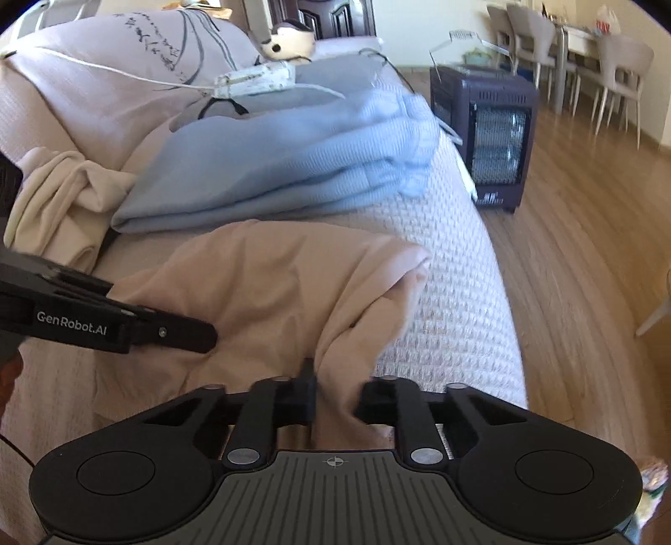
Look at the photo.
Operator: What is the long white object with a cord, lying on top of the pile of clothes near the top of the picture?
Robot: It is a white power strip.
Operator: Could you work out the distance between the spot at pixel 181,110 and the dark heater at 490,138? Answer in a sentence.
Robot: My estimate is 0.846 meters.
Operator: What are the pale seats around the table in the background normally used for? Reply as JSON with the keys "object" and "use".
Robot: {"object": "chairs", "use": "sitting at the table"}
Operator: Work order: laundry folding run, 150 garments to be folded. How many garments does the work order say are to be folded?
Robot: The work order says 150 garments are to be folded.
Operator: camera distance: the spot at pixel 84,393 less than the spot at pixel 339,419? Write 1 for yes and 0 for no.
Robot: 0
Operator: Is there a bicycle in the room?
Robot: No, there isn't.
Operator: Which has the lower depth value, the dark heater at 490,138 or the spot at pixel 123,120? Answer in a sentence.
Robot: The spot at pixel 123,120 is nearer.
